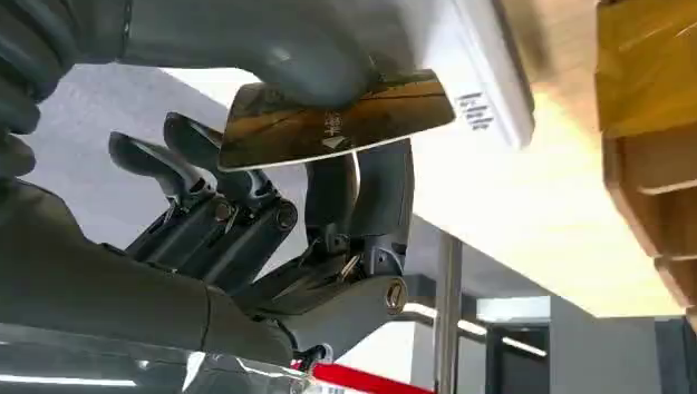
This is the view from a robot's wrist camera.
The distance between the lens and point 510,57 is 160 mm.
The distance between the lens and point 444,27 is 145 mm.
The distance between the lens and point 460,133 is 184 mm.
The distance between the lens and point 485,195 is 302 mm.
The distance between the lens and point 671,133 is 127 mm.
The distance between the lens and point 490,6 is 146 mm.
